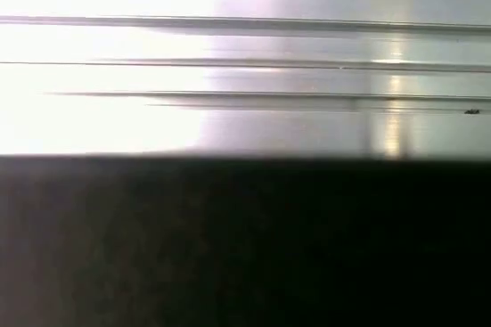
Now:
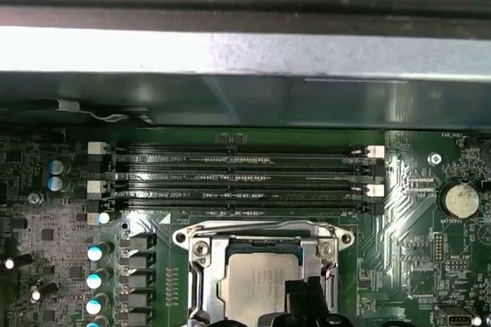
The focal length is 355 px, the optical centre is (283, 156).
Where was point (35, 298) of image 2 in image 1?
out of view
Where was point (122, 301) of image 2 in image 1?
out of view
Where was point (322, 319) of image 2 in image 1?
on the gripper
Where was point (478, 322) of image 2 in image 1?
out of view
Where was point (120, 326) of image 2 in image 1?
out of view
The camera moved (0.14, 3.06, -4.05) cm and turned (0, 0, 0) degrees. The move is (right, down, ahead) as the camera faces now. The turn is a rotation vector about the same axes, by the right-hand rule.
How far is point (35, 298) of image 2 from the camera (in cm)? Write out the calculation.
Match in image 1: out of view, so can't triangulate
Estimated depth ≈ 18.4 cm
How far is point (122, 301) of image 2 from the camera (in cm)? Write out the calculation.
Match in image 1: out of view, so can't triangulate
Estimated depth ≈ 19.7 cm
